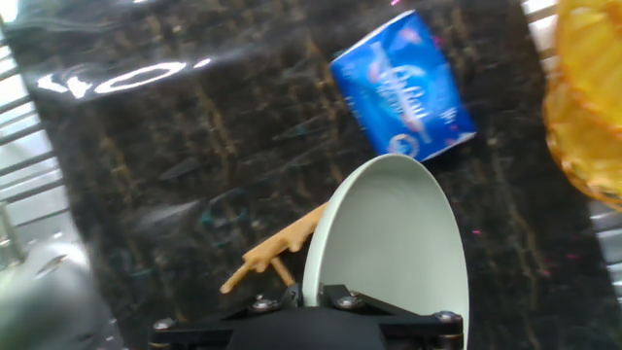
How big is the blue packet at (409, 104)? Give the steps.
Physical size: about 14.1 cm
Opposite edges: (369, 35), (438, 153)
Apparent size = sqrt((438 - 369)^2 + (153 - 35)^2) = 137 px
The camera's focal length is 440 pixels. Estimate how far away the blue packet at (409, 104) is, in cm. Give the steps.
Distance = focal length * physical size / apparent size = 440 * 14.1 / 137 = 45.3 cm
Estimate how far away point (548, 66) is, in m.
0.458
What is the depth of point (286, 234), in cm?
54.2
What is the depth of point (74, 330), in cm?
57.5
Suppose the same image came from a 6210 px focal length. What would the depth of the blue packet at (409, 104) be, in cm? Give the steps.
Distance = focal length * physical size / apparent size = 6210 * 14.1 / 137 = 639.1 cm
